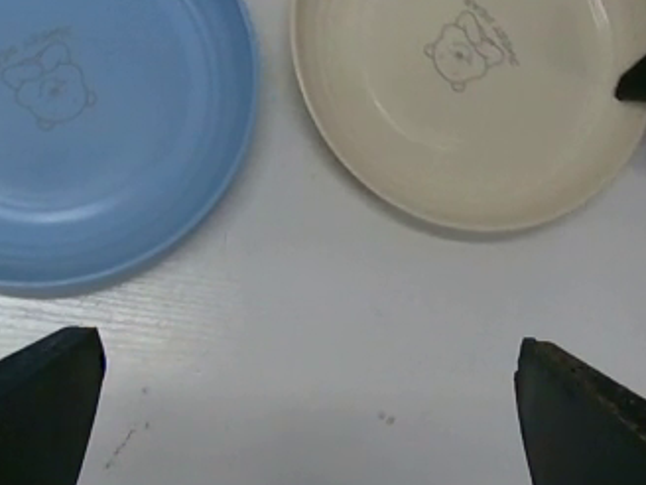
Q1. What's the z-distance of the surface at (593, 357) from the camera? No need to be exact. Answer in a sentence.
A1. It's 0.41 metres away.

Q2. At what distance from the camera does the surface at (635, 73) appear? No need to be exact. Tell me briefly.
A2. About 0.41 metres from the camera.

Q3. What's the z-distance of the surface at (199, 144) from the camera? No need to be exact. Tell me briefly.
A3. 0.37 metres from the camera.

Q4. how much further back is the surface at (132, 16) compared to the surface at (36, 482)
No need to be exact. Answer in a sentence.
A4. The surface at (132, 16) is 0.26 metres farther back.

